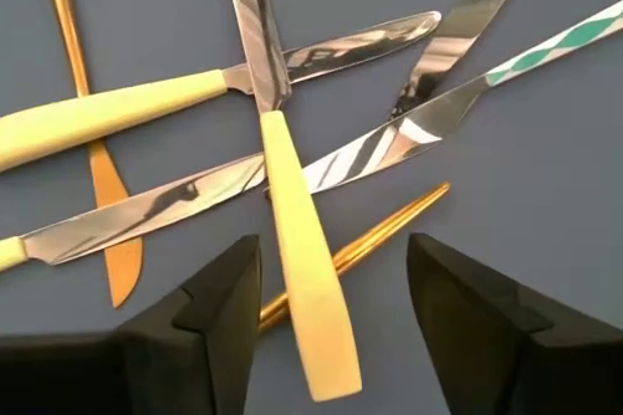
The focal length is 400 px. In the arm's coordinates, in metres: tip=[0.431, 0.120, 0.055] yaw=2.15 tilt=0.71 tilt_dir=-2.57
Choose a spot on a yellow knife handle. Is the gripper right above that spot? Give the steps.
Yellow knife handle: at (318, 307)
Going straight down, the gripper lands at: (319, 278)
Error right in the image ≈ 0.000 m
Error up in the image ≈ -0.009 m
Image right, in the arm's axes = (cos(yaw), sin(yaw)) = (cos(2.15), sin(2.15)) = (-0.547, 0.837)
Image up, in the arm's axes = (-sin(yaw), cos(yaw)) = (-0.837, -0.547)
Move = error right × image right + error up × image up = 0.000 × (-0.547, 0.837) + (-0.009) × (-0.837, -0.547) = (0.008, 0.005) m
Target = tip + move = (0.431, 0.120) + (0.008, 0.005) = (0.439, 0.125) m
Length of the move = √(0.008² + 0.005²) = 0.009 m
Lined up (within 0.02 m)? 0.009 < 0.02, so yes
